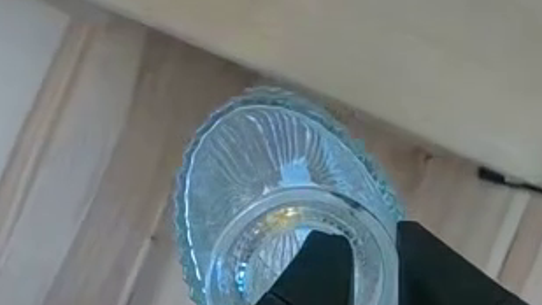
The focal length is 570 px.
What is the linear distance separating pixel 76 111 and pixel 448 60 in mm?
132

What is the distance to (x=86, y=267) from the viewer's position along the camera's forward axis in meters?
0.216

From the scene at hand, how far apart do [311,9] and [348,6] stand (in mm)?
11

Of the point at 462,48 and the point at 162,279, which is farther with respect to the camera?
the point at 162,279

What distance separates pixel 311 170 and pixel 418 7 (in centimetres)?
6.7

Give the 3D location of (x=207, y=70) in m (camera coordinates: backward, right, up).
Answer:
(-0.214, -0.023, 0.030)

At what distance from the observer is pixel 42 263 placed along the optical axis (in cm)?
21.6

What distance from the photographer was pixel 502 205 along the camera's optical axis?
220 mm

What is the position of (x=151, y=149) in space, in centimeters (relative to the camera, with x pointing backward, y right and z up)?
(-21.5, -4.3, 0.1)

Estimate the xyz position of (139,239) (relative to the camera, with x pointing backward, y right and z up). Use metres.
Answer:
(-0.216, -0.048, -0.032)

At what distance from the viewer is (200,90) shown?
0.214 metres

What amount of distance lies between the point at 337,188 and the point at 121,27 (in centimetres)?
11.6

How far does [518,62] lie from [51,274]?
7.04 inches

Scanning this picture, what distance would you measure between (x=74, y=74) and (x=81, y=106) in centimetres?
1.2

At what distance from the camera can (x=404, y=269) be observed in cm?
8.4

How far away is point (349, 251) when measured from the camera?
0.090m

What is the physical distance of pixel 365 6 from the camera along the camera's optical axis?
0.169 meters

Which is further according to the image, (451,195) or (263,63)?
(451,195)

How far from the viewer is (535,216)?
0.221m

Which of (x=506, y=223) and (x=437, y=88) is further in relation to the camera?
(x=506, y=223)

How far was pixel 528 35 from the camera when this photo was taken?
0.171 meters
